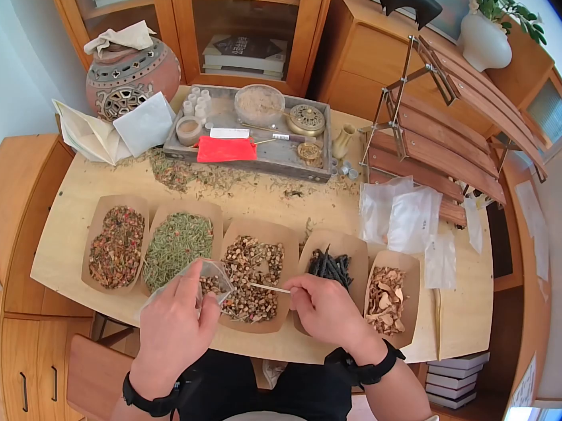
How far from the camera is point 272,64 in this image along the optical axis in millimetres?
679

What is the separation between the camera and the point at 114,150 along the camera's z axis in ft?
1.189

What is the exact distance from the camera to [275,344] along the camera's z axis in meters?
0.349

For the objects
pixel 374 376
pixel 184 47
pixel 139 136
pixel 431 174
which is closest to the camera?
pixel 374 376

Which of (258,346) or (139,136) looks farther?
(139,136)

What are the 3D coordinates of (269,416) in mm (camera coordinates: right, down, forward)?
(-4, 390, 346)

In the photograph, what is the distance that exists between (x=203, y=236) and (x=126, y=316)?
0.192 m

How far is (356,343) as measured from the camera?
253mm

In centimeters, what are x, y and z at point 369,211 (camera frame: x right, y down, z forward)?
(16.1, 0.1, 42.6)

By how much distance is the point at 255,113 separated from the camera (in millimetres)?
447

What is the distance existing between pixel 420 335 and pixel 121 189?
653mm

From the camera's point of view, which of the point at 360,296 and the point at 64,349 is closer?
the point at 360,296

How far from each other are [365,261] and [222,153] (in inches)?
11.80

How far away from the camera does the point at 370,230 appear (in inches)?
16.87

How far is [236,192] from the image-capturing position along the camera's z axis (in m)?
0.431

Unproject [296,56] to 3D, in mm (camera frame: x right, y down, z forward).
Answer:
(60, -429, 591)

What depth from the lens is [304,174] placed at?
442 mm

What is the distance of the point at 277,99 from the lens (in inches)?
18.37

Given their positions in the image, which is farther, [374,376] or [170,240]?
[170,240]

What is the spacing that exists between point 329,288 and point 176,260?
0.759 ft

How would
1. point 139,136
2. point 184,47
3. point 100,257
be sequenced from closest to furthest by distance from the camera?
point 100,257 → point 139,136 → point 184,47

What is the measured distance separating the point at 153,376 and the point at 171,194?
309 millimetres

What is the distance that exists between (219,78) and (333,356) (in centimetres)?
77.4
